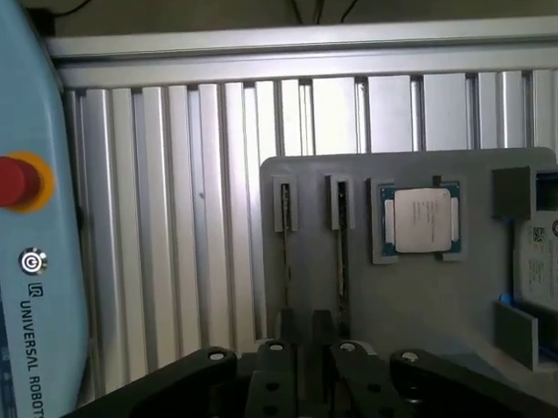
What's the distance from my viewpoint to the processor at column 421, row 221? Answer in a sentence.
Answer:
The processor at column 421, row 221 lies at roughly 23.7 cm from the camera.
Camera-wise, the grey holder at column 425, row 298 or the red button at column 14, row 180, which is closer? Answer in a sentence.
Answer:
Between the grey holder at column 425, row 298 and the red button at column 14, row 180, the one that comes first in depth is the red button.
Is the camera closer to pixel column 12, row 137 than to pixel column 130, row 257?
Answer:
Yes.
